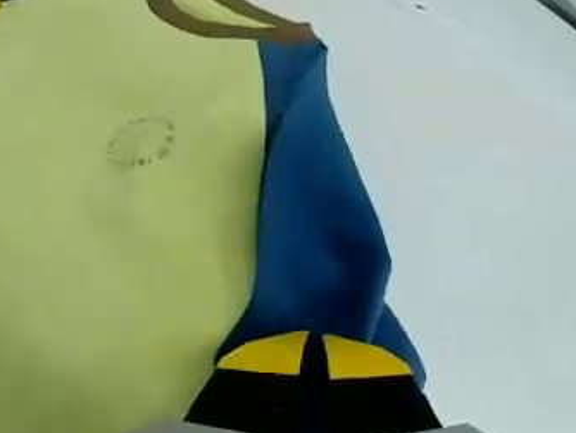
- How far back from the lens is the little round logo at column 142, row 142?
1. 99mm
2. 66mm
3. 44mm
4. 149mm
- 4
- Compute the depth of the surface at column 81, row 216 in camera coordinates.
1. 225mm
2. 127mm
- 2
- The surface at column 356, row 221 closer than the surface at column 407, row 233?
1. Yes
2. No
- 1
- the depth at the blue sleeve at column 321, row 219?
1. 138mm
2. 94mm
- 1
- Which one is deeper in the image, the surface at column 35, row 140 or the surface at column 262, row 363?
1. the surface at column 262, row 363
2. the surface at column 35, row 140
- 2
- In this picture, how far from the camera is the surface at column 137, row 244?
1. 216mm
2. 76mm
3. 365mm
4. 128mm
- 4
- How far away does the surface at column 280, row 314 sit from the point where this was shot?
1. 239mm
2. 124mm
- 2
